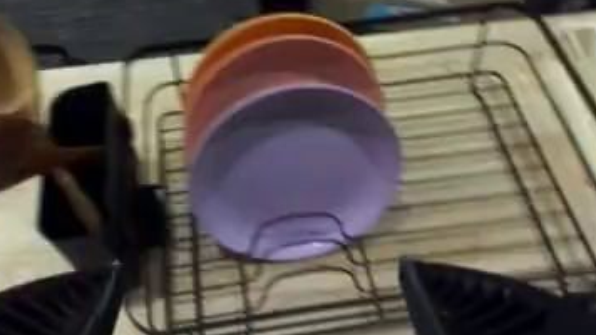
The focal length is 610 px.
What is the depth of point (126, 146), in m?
0.53
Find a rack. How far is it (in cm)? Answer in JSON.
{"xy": [504, 208], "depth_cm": 57.5}
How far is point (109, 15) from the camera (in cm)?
216.8
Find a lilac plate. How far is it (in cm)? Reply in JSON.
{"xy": [297, 163], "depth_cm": 50.9}
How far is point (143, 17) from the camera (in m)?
2.15
